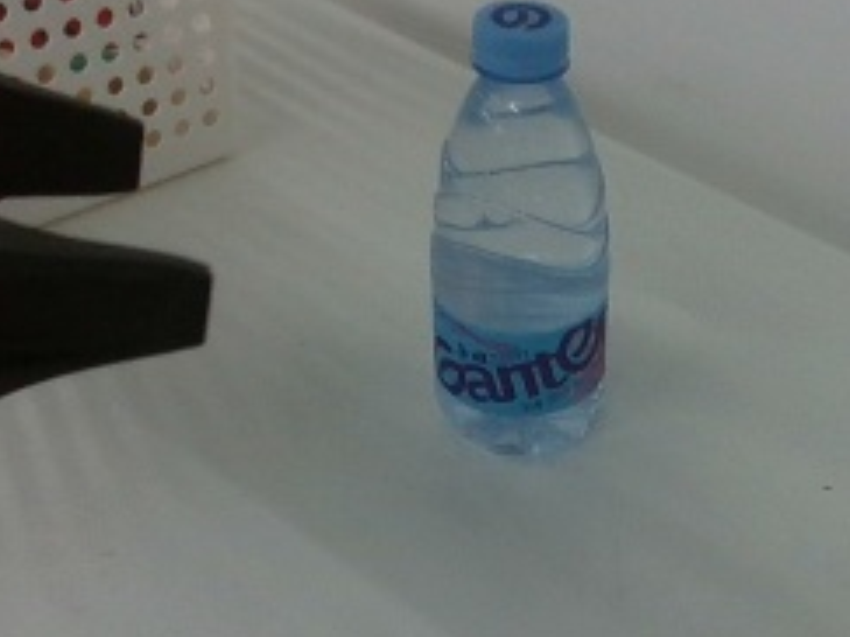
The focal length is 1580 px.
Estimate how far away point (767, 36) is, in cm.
76.4
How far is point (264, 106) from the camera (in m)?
0.801
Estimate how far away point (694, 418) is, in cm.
62.9
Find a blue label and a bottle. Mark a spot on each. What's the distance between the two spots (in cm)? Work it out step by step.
Blue label: at (519, 376), depth ~ 57.6 cm
Bottle: at (519, 250), depth ~ 54.7 cm
Difference across the image ~ 4.2 cm
Depth difference = 57.6 - 54.7 = 2.9 cm
Total distance = sqrt(difference across the image**2 + depth difference**2) = sqrt(4.2**2 + 2.9**2) = 5.1 cm
